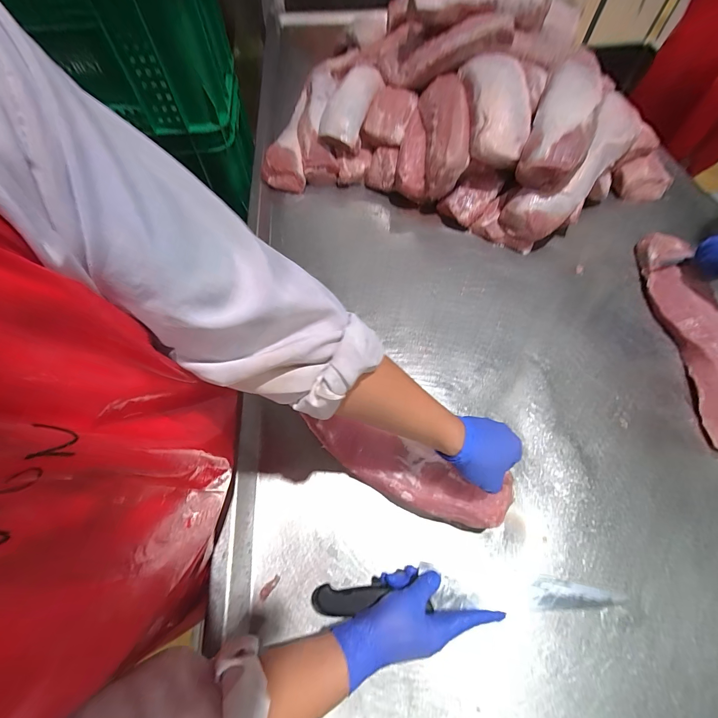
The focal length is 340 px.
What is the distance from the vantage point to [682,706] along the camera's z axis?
398mm

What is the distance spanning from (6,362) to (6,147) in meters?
0.099

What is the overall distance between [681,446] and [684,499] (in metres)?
0.093

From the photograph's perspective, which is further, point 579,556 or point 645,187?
point 645,187

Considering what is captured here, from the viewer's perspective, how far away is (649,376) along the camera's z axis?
2.077 feet

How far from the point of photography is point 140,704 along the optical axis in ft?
0.846

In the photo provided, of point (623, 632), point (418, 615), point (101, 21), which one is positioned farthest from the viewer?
point (101, 21)

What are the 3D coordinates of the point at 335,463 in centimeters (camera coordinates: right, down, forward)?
(-3.7, 16.8, 54.3)

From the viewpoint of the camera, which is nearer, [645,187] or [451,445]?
[451,445]

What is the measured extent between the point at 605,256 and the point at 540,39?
2.505 ft

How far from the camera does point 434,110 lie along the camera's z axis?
0.801 meters

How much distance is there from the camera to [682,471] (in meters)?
0.535

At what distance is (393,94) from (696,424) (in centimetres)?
101.9

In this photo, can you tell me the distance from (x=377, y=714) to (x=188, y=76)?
1.041 metres

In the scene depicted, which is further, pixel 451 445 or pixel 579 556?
pixel 579 556

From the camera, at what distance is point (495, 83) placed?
2.490 ft

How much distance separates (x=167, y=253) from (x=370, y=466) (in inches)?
15.05

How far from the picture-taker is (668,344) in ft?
2.187

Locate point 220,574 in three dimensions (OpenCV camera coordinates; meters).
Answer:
(-0.181, 0.283, 0.441)

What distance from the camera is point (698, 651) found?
42.3 cm

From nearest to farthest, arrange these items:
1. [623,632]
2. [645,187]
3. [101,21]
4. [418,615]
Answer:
[418,615]
[623,632]
[101,21]
[645,187]

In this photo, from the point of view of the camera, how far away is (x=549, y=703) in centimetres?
40.1

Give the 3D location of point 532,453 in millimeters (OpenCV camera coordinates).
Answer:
(283, 154, 549)
